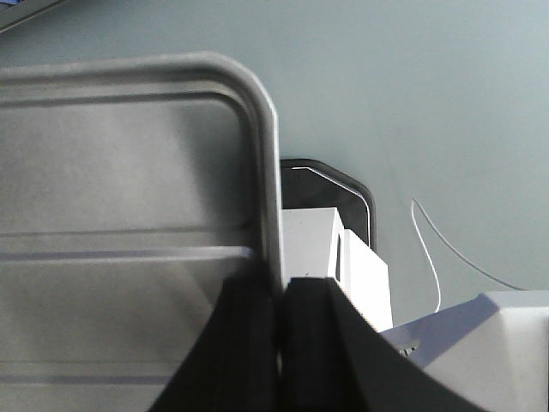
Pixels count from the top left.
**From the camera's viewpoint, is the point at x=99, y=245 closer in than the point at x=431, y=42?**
yes

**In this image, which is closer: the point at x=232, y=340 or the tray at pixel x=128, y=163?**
point at x=232, y=340

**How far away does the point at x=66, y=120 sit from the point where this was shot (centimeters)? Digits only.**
11.8

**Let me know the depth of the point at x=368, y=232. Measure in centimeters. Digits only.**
113.6

